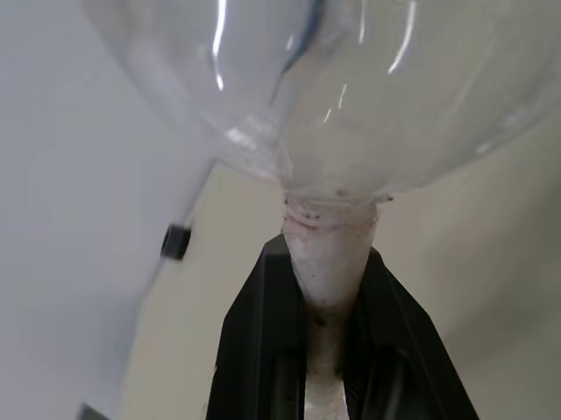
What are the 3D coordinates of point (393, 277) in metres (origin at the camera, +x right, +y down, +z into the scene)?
(0.023, 0.013, 0.068)

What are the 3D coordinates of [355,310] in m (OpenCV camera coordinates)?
(0.015, 0.019, 0.065)

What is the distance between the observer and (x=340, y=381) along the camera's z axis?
0.225 ft

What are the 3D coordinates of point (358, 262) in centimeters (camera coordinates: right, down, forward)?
(1.4, 0.9, 6.1)

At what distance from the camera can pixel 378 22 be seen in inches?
5.11

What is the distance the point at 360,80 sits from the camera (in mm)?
138

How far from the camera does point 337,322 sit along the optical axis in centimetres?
6.5

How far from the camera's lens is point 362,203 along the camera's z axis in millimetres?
55

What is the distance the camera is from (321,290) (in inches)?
2.53

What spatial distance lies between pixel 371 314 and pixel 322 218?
21 mm

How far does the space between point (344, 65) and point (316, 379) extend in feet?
0.393

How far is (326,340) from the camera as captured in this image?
0.216 feet

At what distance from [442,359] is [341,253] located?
2.6 centimetres

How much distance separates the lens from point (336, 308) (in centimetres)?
6.5

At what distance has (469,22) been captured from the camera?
129 mm
